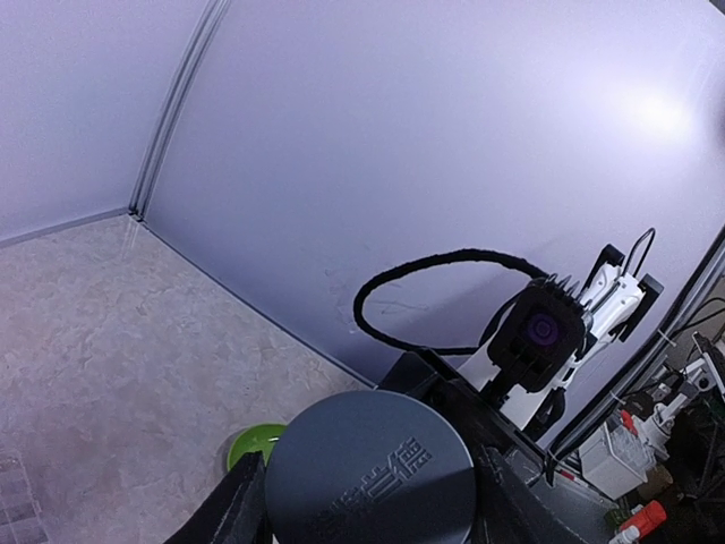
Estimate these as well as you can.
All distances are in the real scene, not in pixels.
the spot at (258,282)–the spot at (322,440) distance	28.0 inches
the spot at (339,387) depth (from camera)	24.8 inches
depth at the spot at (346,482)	3.2 inches
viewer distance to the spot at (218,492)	2.8 inches
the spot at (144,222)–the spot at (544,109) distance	31.9 inches
